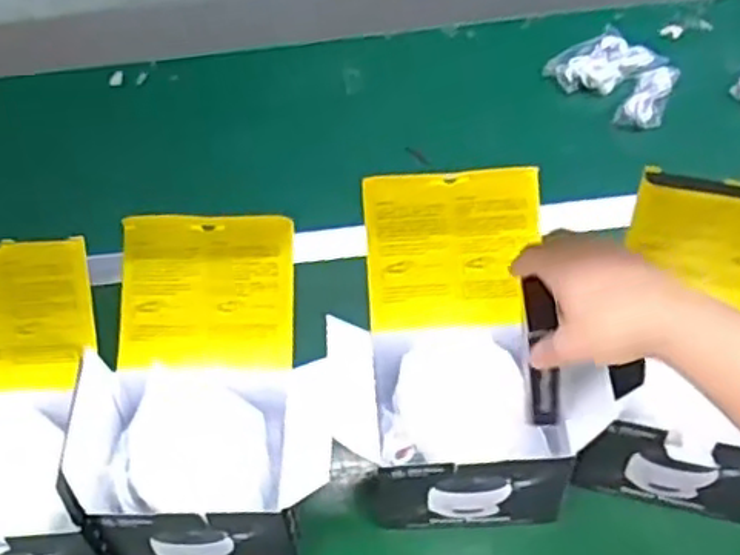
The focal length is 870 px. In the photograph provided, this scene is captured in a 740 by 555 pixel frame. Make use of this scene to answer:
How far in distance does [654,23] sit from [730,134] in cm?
20.7

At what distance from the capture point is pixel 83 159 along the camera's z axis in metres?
1.06

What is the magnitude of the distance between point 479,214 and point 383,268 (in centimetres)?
8.8

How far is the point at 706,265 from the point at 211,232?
392 mm

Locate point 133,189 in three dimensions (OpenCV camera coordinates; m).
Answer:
(-0.293, -0.108, 1.065)

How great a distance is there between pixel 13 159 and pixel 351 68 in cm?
42.2

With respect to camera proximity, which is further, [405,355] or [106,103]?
[106,103]

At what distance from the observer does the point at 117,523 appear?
63.2 centimetres

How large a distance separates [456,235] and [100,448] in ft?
1.08

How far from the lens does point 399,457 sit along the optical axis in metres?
0.67

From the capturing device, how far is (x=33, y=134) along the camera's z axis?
1034 mm

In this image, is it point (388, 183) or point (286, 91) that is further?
point (286, 91)

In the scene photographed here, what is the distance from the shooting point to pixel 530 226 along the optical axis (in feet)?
2.32

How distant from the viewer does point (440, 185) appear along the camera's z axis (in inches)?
27.83

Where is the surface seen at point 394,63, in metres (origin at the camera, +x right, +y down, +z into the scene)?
(0.029, -0.263, 1.080)

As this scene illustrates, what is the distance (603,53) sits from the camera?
1059mm

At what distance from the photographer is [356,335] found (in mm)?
698

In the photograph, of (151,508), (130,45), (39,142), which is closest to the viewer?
(151,508)

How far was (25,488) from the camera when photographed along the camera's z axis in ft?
2.29

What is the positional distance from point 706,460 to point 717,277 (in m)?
0.14

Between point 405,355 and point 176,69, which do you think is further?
point 176,69

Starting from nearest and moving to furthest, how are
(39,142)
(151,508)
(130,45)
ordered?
(151,508)
(39,142)
(130,45)

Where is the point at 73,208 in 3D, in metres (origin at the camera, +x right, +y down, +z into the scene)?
(-0.364, -0.085, 1.051)
